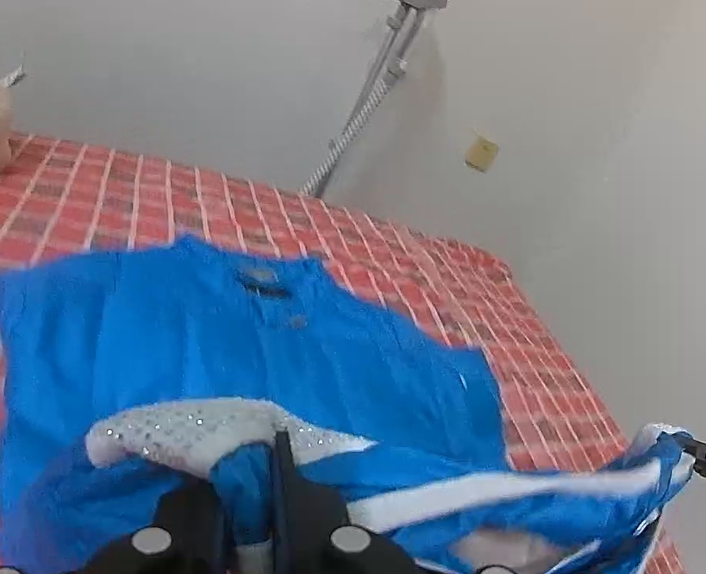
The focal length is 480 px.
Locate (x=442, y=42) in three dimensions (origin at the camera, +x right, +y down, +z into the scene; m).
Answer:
(0.254, -0.619, 1.107)

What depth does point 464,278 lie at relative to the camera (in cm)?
88.7

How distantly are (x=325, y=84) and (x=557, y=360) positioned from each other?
79.1cm

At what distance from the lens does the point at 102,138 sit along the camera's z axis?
3.201 ft

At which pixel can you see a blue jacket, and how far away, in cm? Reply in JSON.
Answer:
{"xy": [247, 352], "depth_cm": 36.9}

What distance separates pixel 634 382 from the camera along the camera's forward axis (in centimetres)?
125.5

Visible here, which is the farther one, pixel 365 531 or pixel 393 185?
pixel 393 185

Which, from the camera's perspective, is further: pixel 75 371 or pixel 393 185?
pixel 393 185

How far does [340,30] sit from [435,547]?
44.21 inches

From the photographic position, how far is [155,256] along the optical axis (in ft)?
1.455

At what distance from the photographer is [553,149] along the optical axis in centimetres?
138.9

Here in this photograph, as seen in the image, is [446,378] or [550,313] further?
[550,313]

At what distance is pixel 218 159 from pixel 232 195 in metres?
0.450

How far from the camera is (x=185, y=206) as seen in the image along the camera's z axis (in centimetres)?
61.6

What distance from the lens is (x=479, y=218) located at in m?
1.469

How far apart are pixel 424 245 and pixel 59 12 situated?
0.922 meters

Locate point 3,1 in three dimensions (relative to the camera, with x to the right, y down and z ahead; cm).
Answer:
(-70.5, -66.5, 70.7)

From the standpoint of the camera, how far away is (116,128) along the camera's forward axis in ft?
3.206
